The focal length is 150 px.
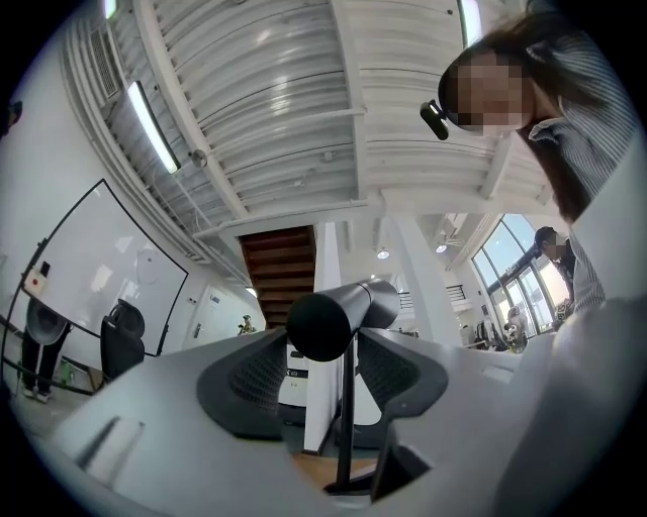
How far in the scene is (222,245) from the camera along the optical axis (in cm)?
266.1

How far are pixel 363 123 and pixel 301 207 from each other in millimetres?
1189

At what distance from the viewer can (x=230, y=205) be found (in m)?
1.858

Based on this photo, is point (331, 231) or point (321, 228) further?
point (331, 231)

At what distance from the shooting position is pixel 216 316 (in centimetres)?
315.4

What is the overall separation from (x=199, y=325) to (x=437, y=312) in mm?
4031

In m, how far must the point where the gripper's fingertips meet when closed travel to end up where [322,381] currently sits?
1.315

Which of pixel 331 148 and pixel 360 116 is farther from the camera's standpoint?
pixel 331 148

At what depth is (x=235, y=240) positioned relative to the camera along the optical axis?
232.6 centimetres

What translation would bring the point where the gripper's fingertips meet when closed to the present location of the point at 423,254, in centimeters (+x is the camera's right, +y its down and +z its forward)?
(85.2, -6.7, 106.5)

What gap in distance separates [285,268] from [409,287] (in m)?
1.917

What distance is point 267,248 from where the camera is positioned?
2.518 m

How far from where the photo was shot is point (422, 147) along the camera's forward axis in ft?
4.398

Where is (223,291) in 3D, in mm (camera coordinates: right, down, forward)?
(-2577, 911, 3532)

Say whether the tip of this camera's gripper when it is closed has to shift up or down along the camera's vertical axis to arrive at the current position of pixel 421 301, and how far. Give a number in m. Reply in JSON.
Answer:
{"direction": "down", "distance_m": 0.284}

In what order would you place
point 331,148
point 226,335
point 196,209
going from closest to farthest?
point 331,148
point 196,209
point 226,335

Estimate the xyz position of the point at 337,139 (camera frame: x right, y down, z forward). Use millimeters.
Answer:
(153, -1247, 1392)

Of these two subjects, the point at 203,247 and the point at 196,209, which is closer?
the point at 196,209

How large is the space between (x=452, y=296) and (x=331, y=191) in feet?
29.112

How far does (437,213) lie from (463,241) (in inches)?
260.39

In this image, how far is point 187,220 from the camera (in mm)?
2234

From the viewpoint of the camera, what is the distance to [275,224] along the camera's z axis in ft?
6.648

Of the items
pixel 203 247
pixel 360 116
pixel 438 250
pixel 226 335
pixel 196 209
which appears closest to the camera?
pixel 360 116

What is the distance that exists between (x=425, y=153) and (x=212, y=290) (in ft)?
15.416

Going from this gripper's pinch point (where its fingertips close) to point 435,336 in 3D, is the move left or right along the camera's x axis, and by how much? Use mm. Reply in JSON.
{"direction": "right", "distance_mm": 727}

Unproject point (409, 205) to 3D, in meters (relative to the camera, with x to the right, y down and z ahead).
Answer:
(1.012, -0.596, 1.589)

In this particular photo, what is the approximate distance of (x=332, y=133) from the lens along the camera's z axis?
1.346 metres
